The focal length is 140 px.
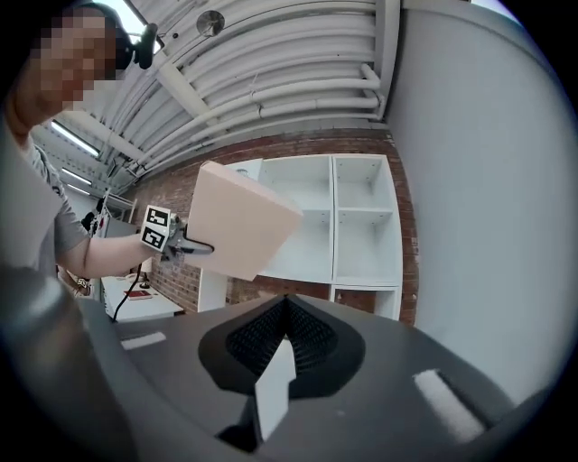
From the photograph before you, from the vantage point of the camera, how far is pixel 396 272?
1.521ft

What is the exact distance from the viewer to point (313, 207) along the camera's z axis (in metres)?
0.618

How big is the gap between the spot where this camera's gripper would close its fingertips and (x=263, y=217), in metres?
0.213

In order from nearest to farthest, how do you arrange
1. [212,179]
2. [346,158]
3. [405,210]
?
[212,179], [346,158], [405,210]

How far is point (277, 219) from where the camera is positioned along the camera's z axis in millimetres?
307

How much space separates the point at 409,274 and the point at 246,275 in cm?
94.1

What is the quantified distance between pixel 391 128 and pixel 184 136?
225.5cm

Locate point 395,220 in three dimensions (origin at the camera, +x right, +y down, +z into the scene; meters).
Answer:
(0.463, -0.036, 0.506)

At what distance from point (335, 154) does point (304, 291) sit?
2.683ft

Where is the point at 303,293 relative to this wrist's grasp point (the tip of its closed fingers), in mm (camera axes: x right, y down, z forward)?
(101, 353, 695)

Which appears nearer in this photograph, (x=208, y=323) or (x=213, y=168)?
(x=208, y=323)

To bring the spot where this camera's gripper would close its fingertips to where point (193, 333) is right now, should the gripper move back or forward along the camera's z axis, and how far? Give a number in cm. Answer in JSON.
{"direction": "back", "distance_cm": 6.2}

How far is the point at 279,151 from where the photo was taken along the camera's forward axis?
1.140 m

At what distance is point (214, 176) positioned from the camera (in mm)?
231

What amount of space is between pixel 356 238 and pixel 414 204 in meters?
0.526

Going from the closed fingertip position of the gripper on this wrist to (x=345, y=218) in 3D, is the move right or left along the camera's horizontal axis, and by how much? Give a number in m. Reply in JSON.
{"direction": "right", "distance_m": 0.301}

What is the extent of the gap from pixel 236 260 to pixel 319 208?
0.419 metres

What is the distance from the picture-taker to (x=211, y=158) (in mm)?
1390

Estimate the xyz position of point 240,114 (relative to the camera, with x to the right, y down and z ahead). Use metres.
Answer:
(-0.450, -1.078, 1.014)

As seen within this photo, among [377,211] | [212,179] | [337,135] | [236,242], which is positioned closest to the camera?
[212,179]

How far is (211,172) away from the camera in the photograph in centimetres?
22.7

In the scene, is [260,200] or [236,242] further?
[236,242]

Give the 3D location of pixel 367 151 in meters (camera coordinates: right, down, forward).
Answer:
(0.638, -0.636, 0.933)

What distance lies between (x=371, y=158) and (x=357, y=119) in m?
0.847

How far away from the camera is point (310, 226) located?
32.90 inches

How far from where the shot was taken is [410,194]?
77.3cm

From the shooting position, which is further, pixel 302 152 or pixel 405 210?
pixel 302 152
